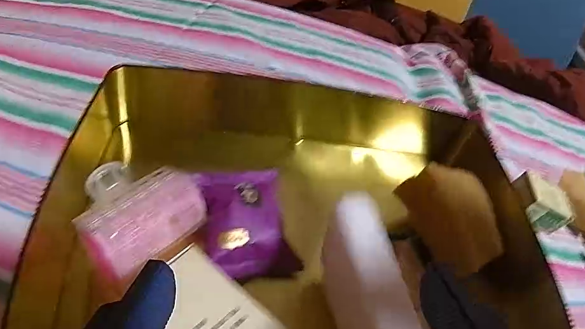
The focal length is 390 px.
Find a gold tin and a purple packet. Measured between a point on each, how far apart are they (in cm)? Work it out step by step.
Gold tin: at (153, 107), depth ≈ 26.3 cm
Purple packet: at (245, 225), depth ≈ 20.3 cm
Difference in the image plane ≈ 10.3 cm
Depth difference = 26.3 - 20.3 = 6.0 cm
Straight-line distance = √(difference in the image plane² + depth difference²) = √(10.3² + 6.0²) = 11.9 cm
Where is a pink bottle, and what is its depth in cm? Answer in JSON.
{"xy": [140, 225], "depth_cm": 18.2}
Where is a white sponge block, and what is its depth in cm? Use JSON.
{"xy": [379, 286], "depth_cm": 15.0}
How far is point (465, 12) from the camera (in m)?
0.884
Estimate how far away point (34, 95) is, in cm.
26.9
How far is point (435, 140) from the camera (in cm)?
30.1
